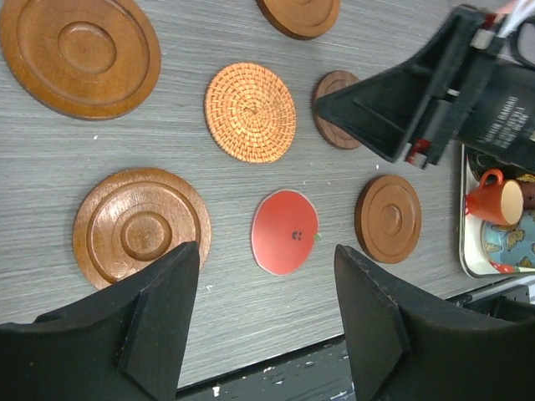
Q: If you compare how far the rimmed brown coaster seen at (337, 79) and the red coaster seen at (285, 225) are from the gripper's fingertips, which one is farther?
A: The rimmed brown coaster
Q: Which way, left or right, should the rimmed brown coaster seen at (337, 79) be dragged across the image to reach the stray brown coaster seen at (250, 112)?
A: Left
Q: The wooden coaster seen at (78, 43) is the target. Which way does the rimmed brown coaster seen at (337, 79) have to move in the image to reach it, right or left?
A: Left
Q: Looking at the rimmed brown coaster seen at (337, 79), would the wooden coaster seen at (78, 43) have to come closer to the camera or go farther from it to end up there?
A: Farther
